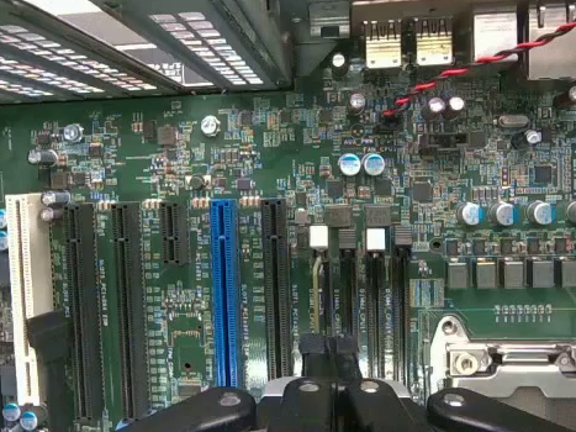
Prompt: Distance of the spot at (68, 116) from the lens?
Options: 0.052 m | 0.129 m | 0.204 m | 0.082 m
Response: 0.204 m

Prompt: Distance of the spot at (121, 27) from the lens?
Options: 0.117 m | 0.066 m
Response: 0.117 m

Prompt: Distance of the spot at (94, 258) from the lens?
Options: 0.087 m | 0.134 m | 0.207 m | 0.057 m
Response: 0.207 m

Prompt: Distance of the spot at (299, 127) from the lens?
Options: 0.080 m | 0.125 m | 0.194 m | 0.301 m
Response: 0.194 m

Prompt: Distance of the spot at (263, 42) from the lens?
Options: 0.130 m | 0.219 m
Response: 0.130 m

